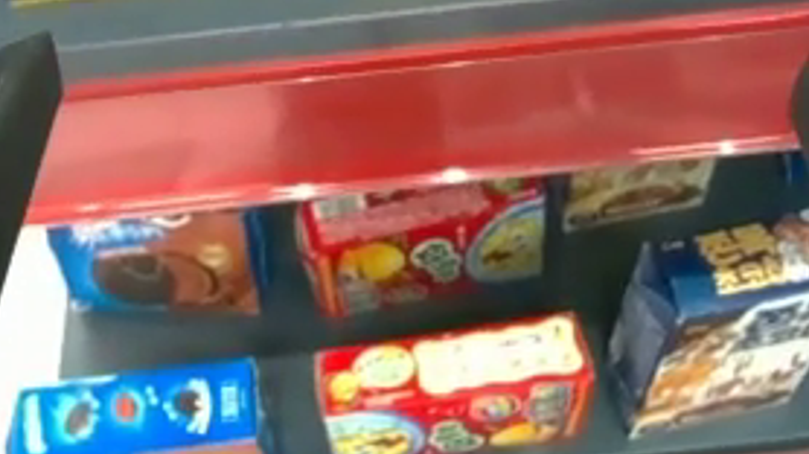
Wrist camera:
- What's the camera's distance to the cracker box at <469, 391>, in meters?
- Depth: 0.484 m.
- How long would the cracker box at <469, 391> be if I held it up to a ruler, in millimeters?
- Probably 137 mm.
